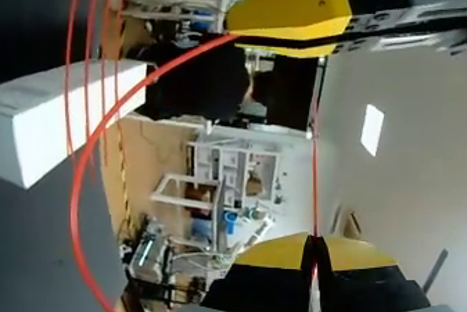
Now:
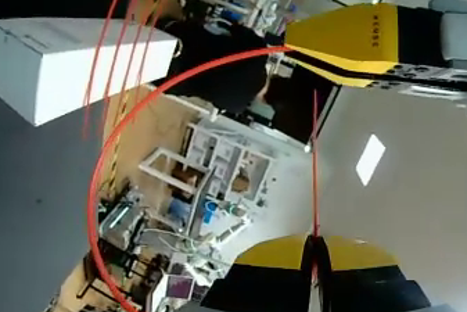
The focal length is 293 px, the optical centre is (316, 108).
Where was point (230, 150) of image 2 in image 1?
[235, 157]
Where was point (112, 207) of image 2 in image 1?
[136, 244]
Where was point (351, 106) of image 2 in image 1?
[340, 82]
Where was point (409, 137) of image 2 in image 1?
[404, 97]
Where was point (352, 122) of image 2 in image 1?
[346, 98]
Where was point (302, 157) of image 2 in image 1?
[306, 144]
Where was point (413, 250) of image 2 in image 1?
[437, 205]
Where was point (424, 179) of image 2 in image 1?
[429, 134]
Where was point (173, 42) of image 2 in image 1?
[143, 66]
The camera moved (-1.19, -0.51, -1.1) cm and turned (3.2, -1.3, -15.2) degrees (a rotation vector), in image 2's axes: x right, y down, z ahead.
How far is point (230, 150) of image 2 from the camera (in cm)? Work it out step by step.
In image 1: (235, 157)
Lens distortion: small
Corrected for the turn = (235, 157) rotated by (-3.2, 1.3, 15.2) degrees = (229, 151)
Shift in x = 229 - 230 = -1 px, too small to triangulate
Depth by eye ≈ 468.8 cm
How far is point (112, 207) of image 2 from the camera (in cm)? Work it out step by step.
In image 1: (136, 244)
Lens distortion: too large to triangulate
Depth by eye ≈ 206.7 cm
